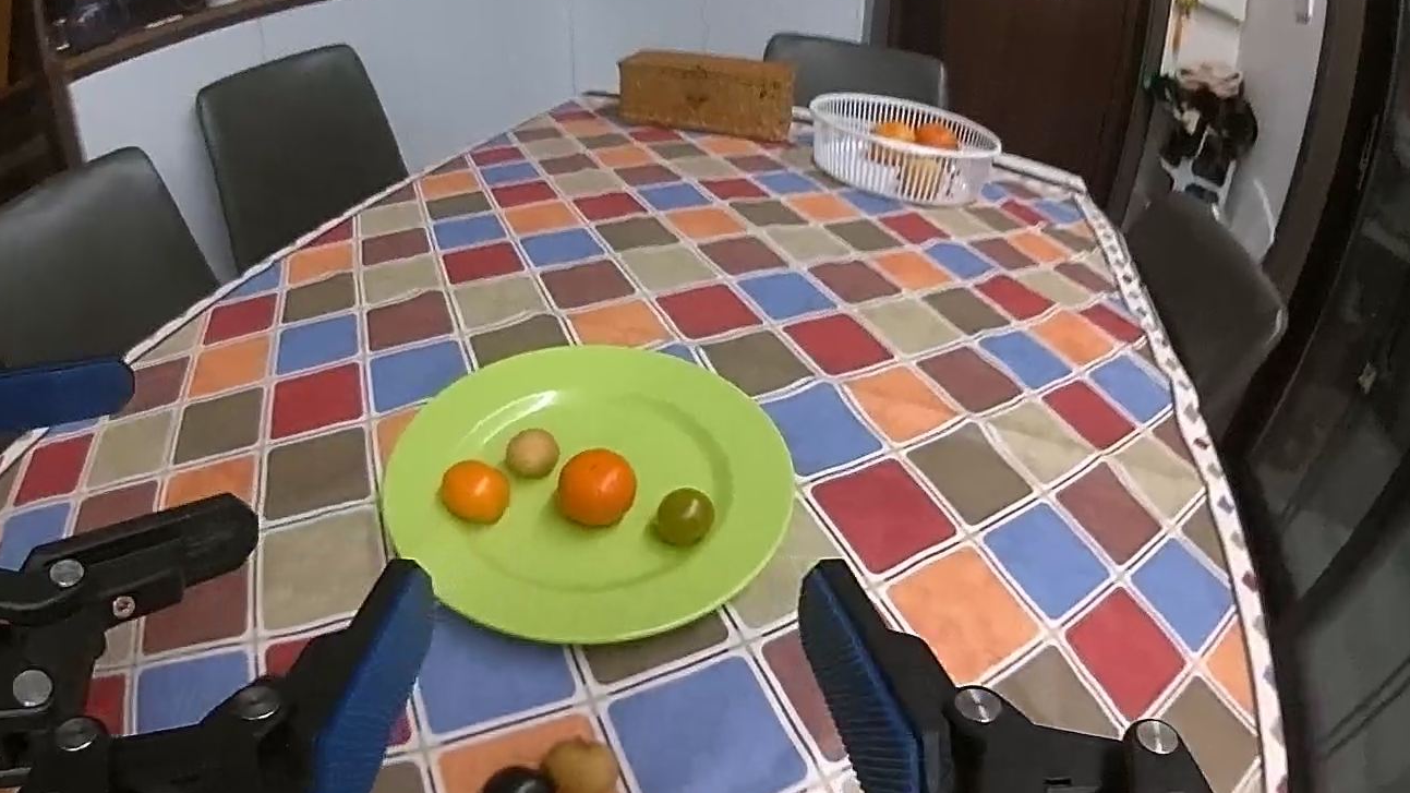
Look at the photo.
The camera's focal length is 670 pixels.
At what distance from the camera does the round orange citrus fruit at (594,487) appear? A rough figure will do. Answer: around 33 centimeters
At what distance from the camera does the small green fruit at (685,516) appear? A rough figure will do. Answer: around 32 centimeters
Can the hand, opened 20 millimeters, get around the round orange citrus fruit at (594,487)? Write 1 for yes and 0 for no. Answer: 0
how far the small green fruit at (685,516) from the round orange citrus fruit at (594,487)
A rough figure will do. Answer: around 5 centimeters
